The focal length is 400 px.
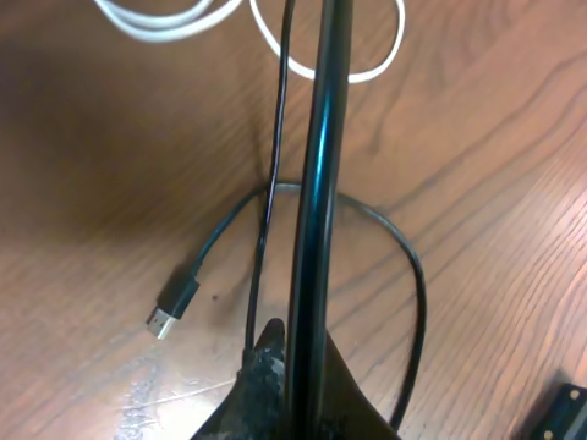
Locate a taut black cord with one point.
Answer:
(314, 183)

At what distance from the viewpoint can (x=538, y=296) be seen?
278 mm

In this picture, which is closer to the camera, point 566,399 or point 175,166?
point 175,166

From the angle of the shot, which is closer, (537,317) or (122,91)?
(122,91)

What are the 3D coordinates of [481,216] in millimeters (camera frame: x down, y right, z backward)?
(-2, 128, -271)

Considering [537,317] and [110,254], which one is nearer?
[110,254]

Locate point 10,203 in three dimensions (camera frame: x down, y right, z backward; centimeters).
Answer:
(-0.8, -14.0, -19.2)

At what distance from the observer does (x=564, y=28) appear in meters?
0.319

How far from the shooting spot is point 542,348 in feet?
0.897

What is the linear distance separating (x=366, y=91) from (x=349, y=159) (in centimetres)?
4.9

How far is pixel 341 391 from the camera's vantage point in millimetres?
65

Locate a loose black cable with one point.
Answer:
(422, 293)

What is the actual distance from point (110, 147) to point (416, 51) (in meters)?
0.208

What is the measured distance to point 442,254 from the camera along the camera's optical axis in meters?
0.258

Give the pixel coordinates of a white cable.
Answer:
(162,18)

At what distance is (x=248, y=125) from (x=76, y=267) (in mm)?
120

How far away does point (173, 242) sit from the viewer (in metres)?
0.212

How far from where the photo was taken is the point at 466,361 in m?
0.254

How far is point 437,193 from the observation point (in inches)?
10.36

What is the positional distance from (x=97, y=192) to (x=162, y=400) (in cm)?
11.2
